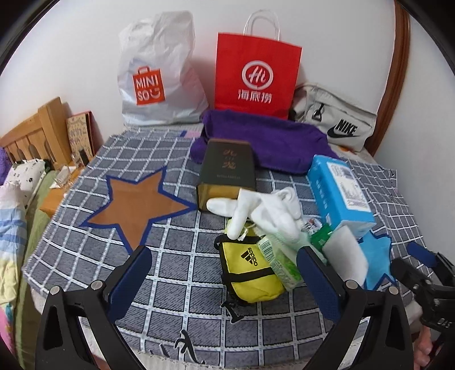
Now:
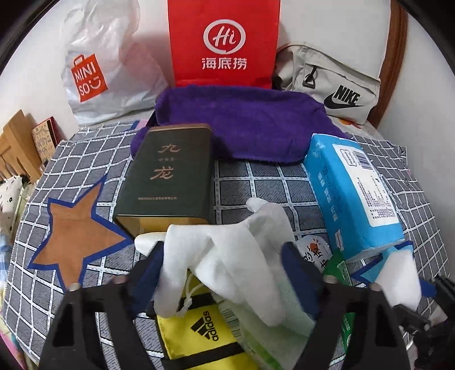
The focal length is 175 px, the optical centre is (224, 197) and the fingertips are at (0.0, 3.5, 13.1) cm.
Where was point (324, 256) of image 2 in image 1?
[318, 227]
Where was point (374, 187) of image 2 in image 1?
[352, 189]
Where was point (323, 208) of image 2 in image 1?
[318, 202]
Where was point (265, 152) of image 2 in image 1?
[282, 165]
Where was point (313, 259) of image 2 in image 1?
[311, 227]
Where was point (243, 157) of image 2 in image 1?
[268, 167]
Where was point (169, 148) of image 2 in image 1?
[230, 152]
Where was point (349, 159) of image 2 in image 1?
[337, 171]
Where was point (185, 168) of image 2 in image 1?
[242, 164]
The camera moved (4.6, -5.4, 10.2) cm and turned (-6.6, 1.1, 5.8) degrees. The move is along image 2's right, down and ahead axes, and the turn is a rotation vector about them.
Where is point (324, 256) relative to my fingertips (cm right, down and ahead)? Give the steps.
Match in image 1: (318, 227)
Lens distortion: too large to triangulate
Depth ~ 14.3 cm
Right of the camera ~ 9.6 cm
Down from the camera ~ 5.7 cm
Offset = (right, down, depth) - fingertips = (9.6, 5.7, 14.3) - (0.0, 3.5, 13.1) = (9.6, 2.2, 1.2) cm
Between the fingers? no
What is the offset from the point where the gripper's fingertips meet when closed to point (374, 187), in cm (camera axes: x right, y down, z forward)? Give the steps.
Match in image 1: (352, 189)
Lens distortion: too large to triangulate
Depth ~ 14.6 cm
Right of the camera ~ 17.1 cm
Down from the camera ~ -1.2 cm
Offset = (right, down, depth) - fingertips = (17.1, -1.2, 14.6) - (0.0, 3.5, 13.1) = (17.1, -4.7, 1.5) cm
Between the fingers? no
